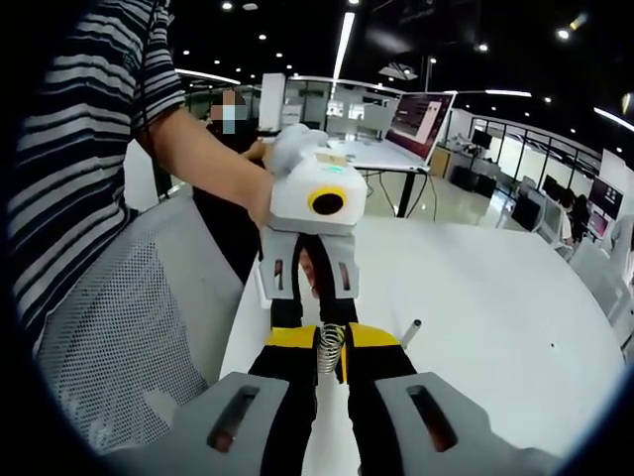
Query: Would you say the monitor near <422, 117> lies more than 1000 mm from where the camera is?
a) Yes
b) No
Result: b
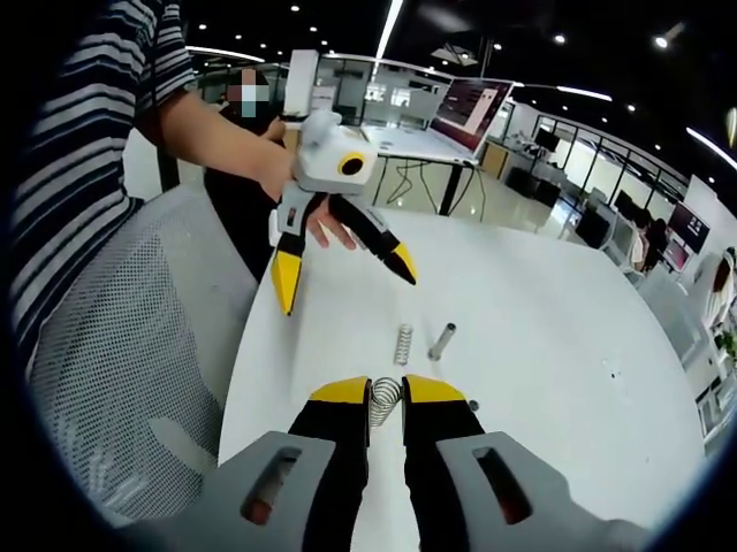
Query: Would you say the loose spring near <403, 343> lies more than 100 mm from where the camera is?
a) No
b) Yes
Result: b
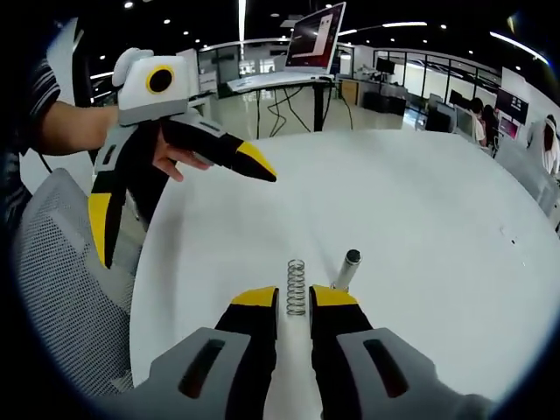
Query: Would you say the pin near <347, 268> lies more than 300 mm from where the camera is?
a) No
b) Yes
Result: a
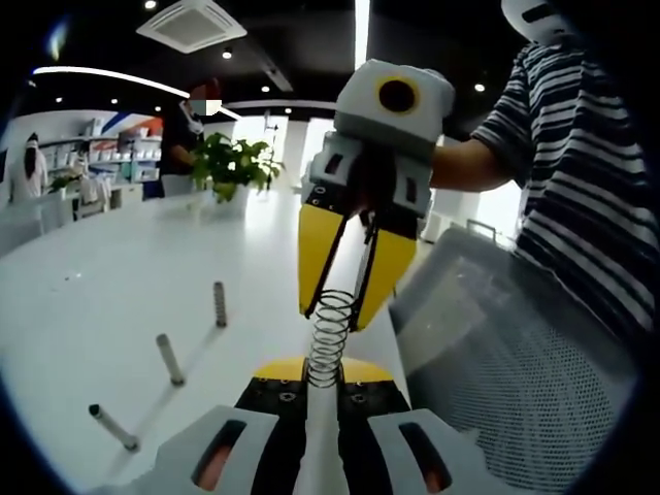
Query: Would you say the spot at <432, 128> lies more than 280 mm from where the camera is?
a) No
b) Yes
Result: a
